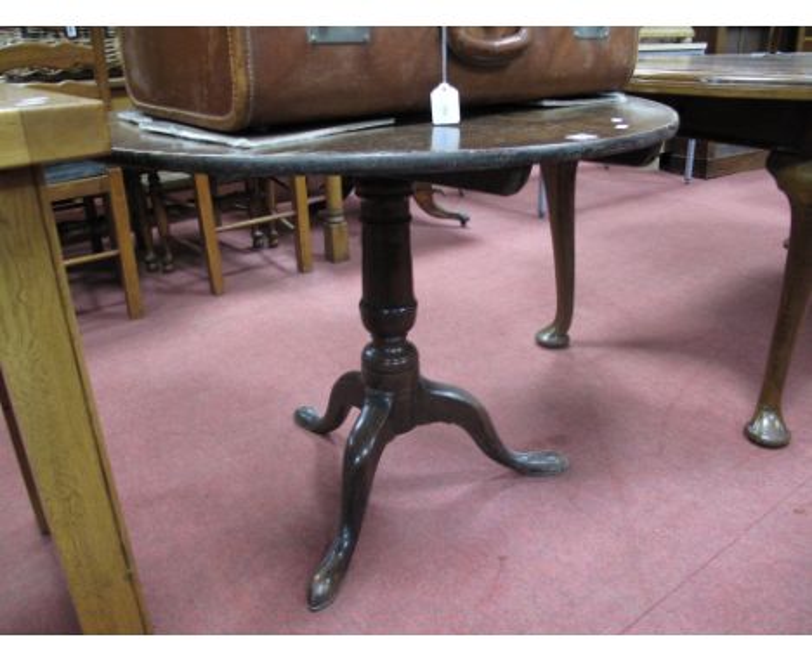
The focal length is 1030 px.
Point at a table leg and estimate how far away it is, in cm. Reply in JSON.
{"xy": [392, 380], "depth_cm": 178.4}
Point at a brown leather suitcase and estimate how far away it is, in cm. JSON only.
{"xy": [358, 72], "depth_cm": 128.4}
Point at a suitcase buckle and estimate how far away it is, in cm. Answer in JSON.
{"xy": [337, 35], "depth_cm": 125.2}
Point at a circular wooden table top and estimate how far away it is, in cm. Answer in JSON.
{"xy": [419, 143], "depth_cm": 122.2}
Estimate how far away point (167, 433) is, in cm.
215.1
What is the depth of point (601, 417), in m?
2.174
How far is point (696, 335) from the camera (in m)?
2.608
